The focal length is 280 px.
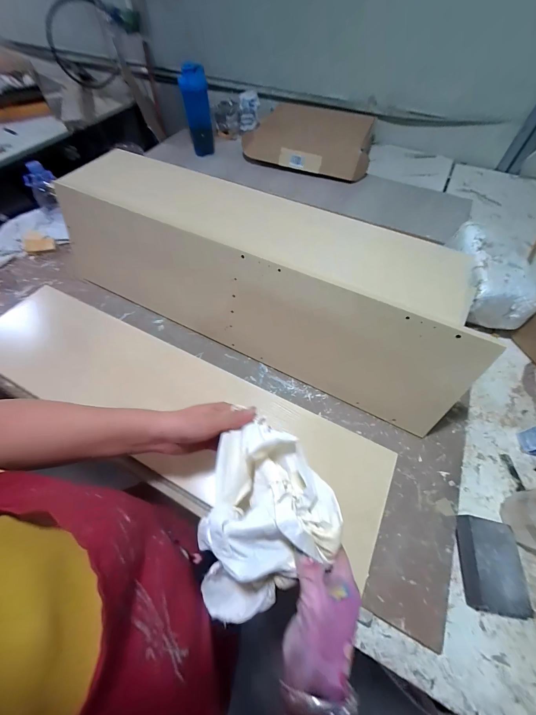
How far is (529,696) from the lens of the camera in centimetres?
32.0

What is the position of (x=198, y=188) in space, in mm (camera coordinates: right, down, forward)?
(-157, -382, 626)

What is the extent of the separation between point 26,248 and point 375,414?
3.155 feet

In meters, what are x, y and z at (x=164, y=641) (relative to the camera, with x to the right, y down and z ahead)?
(-0.074, 0.205, 0.200)

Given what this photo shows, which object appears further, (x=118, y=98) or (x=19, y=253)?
(x=118, y=98)

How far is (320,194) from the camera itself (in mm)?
990

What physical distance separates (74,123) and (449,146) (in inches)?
64.13

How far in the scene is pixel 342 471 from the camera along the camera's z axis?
0.436 metres

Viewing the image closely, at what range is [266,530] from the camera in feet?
0.820

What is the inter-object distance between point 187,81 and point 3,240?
29.62 inches

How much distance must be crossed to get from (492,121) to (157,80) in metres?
1.628

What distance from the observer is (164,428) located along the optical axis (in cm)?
32.6

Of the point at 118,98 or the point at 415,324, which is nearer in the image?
the point at 415,324

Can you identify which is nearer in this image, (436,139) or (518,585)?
(518,585)

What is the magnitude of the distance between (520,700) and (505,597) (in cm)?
10.1

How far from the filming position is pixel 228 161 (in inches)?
43.01

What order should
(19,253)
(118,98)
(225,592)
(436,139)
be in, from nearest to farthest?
(225,592)
(19,253)
(436,139)
(118,98)

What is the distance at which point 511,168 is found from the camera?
0.975 m

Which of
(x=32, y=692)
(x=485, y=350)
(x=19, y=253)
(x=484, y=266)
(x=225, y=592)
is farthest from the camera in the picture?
(x=19, y=253)

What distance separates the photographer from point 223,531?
25.5 cm

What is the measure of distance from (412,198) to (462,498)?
92.2cm

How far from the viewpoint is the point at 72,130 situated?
131.8 cm

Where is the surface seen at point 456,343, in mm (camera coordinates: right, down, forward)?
(245, -19, 359)
